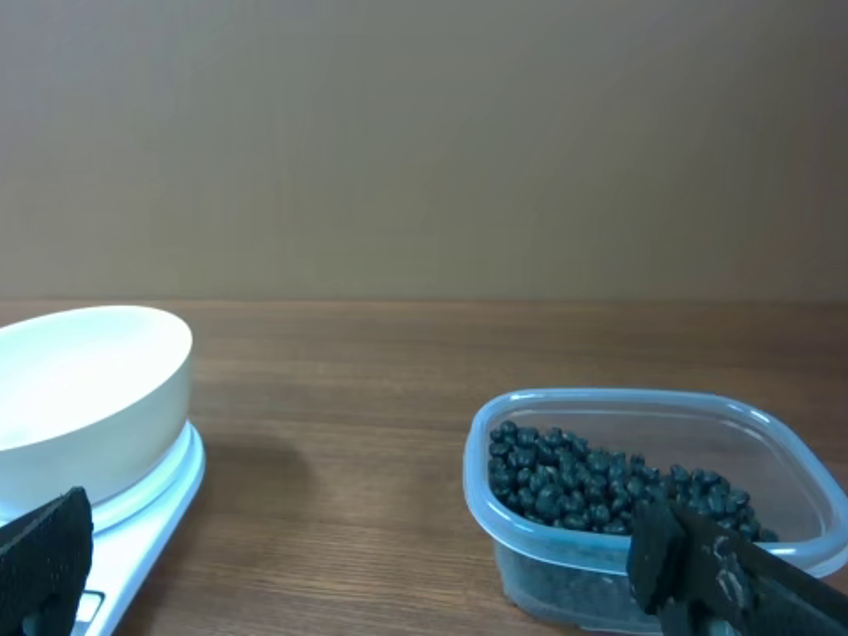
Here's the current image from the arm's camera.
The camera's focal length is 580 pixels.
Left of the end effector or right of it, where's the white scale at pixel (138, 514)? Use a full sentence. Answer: The side of the gripper that the white scale at pixel (138, 514) is on is the left.
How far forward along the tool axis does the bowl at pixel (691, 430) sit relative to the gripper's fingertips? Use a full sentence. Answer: In the gripper's forward direction, the gap from the tips to the bowl at pixel (691, 430) measures 18.7 cm.
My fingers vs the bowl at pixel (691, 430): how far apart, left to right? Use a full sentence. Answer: Lining my fingers up with the bowl at pixel (691, 430) takes a sideways move of 17.4 cm right.
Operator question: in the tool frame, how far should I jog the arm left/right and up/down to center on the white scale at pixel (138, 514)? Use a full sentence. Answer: The in-plane displacement from the gripper axis to the white scale at pixel (138, 514) amounts to 13.4 cm left and 16.7 cm down.
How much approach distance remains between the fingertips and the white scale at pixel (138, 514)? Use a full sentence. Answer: Along the tool axis, the white scale at pixel (138, 514) sits beyond the tool tip by 17.7 cm.
